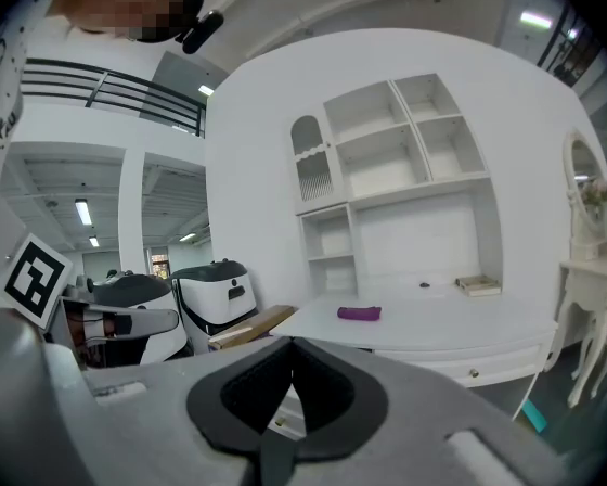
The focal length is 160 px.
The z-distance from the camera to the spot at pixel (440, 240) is 0.767 m.
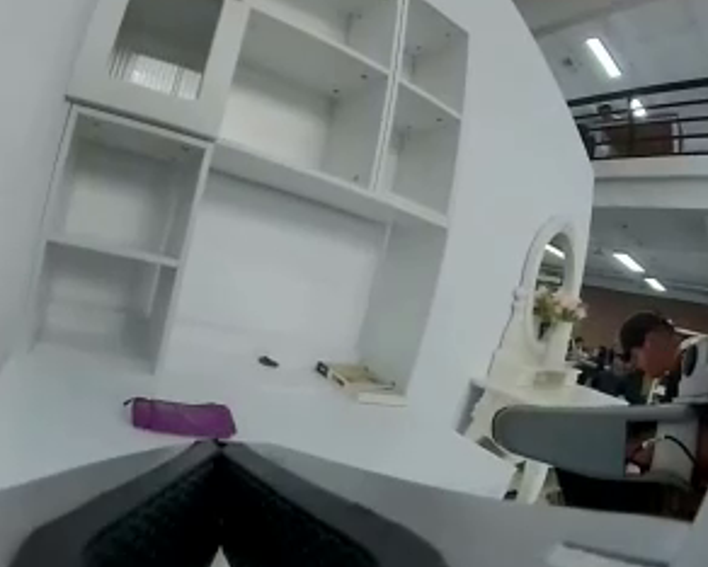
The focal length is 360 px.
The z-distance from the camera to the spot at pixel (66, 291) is 0.676 m.
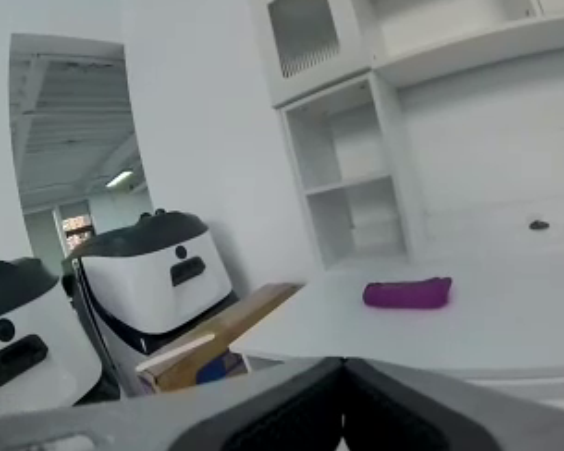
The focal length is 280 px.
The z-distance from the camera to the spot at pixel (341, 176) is 0.939 m.
